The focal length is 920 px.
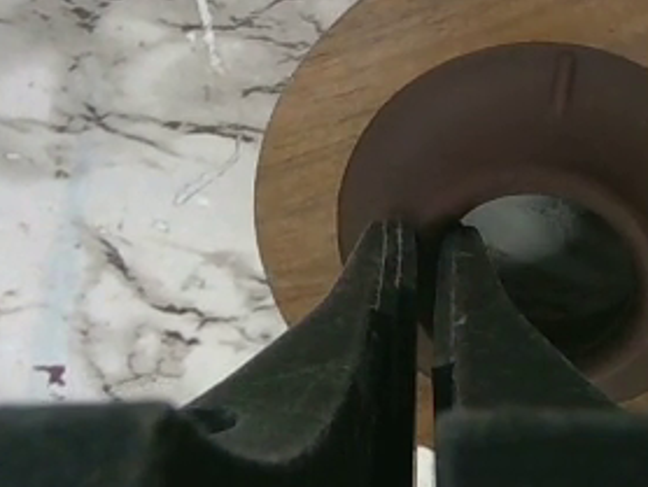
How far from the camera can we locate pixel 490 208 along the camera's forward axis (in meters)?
0.15

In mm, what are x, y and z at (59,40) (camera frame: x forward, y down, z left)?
(174, -38, 48)

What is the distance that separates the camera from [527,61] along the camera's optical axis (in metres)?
0.13

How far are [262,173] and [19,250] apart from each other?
0.06 meters

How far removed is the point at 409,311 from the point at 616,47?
0.05 metres

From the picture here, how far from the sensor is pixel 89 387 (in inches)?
8.29

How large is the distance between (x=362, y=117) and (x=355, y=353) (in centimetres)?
6.4

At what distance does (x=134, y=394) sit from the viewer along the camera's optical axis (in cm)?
20.9

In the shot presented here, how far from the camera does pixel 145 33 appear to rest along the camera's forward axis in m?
0.17

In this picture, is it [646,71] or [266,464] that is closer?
[266,464]

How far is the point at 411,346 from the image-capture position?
0.09 m

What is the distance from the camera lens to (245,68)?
168 mm

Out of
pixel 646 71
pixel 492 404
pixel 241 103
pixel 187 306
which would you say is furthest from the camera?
pixel 187 306

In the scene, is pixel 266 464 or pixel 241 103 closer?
pixel 266 464

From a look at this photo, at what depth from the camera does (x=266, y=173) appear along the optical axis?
16.0cm

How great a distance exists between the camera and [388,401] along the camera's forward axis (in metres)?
0.08

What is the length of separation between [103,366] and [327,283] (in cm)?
6.6

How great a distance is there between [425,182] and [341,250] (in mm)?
21

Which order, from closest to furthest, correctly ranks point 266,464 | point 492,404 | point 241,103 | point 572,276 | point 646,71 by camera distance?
point 266,464
point 492,404
point 646,71
point 572,276
point 241,103

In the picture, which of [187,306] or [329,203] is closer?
[329,203]

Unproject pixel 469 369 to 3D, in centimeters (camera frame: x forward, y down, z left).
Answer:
(8.7, 1.2, -1.4)

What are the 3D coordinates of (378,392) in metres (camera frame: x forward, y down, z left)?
(0.086, 0.013, -0.005)

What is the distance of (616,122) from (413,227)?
0.123ft
